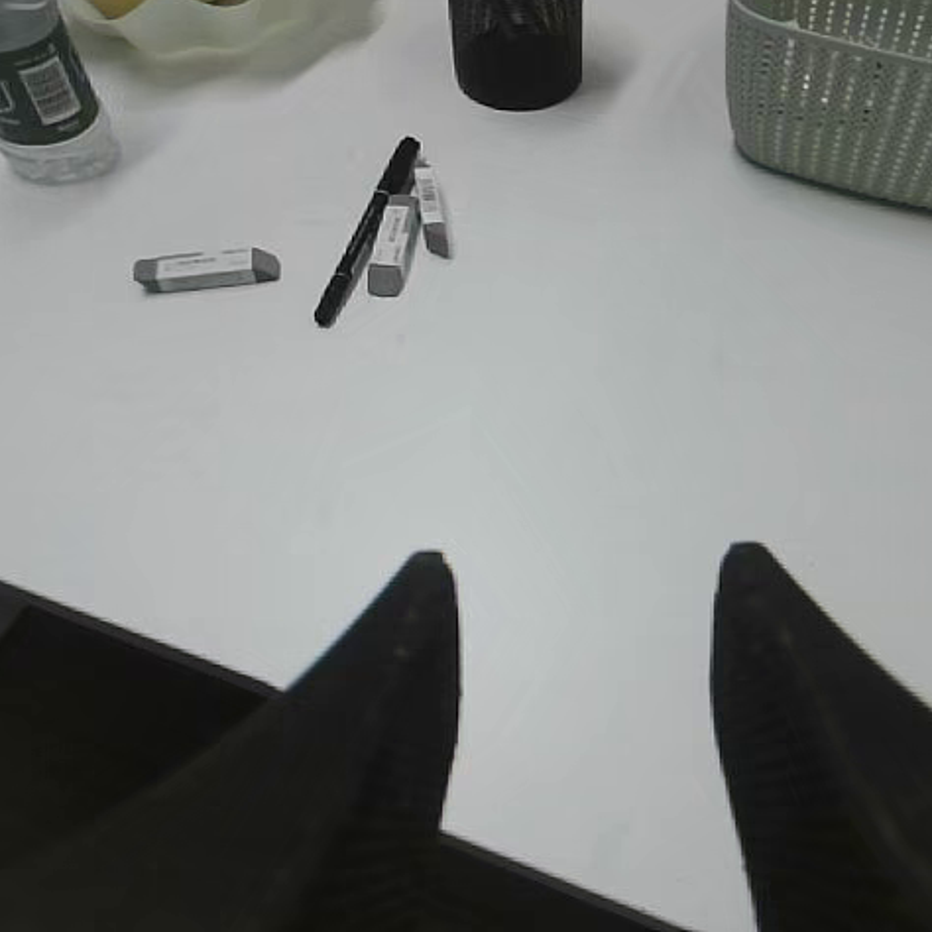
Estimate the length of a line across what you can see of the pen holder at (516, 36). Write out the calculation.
Physical size ≈ 7.1 cm
Opposite edges: (455, 49), (581, 49)
Size in the image = 581 − 455 = 126 px
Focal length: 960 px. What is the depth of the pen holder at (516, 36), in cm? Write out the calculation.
Depth = focal length × physical size / size in the image = 960 × 7.1 / 126 = 54.1 cm
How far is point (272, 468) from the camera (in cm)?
39.8
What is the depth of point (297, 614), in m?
0.36
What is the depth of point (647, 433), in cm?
41.3
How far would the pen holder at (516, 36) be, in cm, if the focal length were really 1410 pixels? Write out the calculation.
Depth = focal length × physical size / size in the image = 1410 × 7.1 / 126 = 79.5 cm
